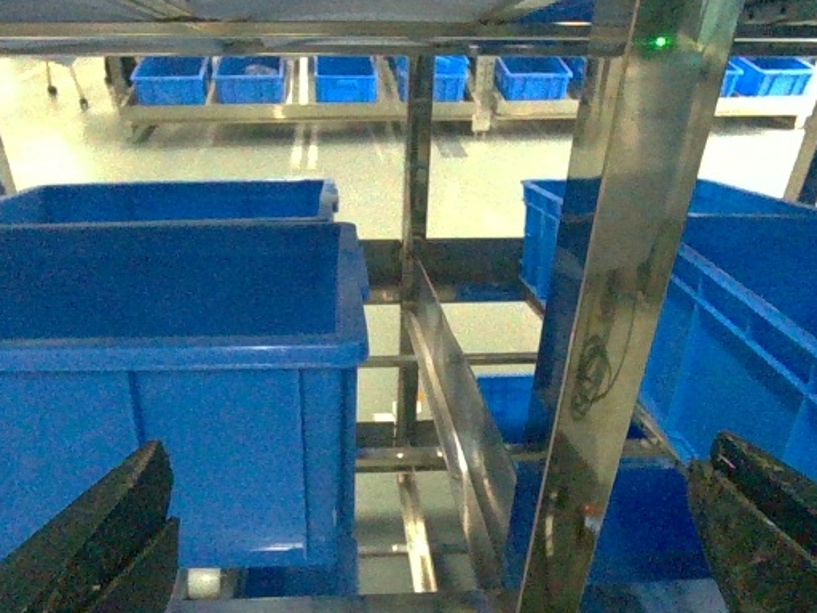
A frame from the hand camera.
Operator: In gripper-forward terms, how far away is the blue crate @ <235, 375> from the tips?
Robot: 9.1 in
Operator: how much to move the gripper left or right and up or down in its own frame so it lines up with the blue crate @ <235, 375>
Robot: left 3.7 in, down 6.3 in
